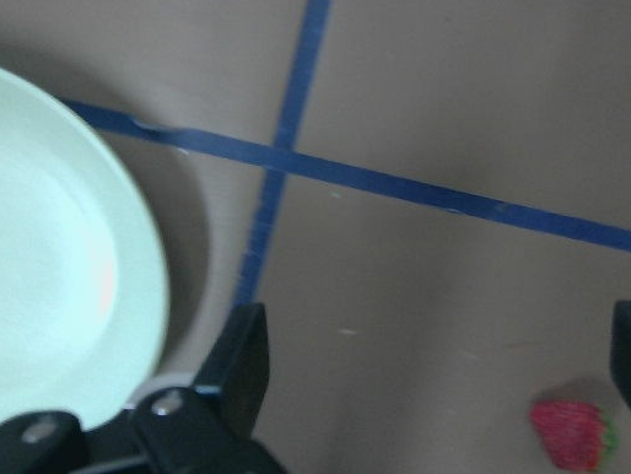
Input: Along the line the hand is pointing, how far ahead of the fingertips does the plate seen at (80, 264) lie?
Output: 8.6 centimetres
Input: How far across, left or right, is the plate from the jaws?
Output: 15.2 centimetres left
